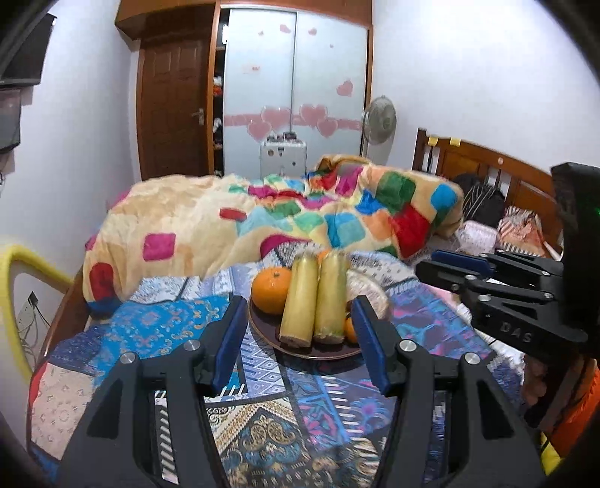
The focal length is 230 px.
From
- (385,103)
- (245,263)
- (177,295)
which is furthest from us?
(385,103)

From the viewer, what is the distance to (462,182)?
1.080m

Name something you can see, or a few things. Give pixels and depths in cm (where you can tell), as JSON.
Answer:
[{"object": "patterned bedspread", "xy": [263, 413], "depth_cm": 17.9}, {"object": "large orange", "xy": [271, 289], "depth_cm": 27.7}, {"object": "small orange", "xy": [350, 329]}, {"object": "brown plate", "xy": [319, 353], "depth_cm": 23.4}]

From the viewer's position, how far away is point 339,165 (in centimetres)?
106.7

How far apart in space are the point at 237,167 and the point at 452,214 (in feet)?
5.856

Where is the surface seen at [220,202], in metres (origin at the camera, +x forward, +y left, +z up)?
(0.716, 0.261, 0.130)

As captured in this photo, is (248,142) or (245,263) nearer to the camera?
(245,263)

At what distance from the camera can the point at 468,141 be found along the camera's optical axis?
1085 millimetres

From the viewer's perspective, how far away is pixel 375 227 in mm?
654

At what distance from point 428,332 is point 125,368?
1.091 ft

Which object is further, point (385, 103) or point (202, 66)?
point (202, 66)

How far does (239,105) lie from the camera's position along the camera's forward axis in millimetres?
1710

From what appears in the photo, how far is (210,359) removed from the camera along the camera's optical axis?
0.072 metres

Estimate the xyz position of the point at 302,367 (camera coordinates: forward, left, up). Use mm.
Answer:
(233, -2, -141)

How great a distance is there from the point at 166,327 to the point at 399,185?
2.511 feet

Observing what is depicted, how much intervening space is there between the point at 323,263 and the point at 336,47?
2.337 m

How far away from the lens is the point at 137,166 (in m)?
2.067

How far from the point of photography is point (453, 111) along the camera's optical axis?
112.6 cm
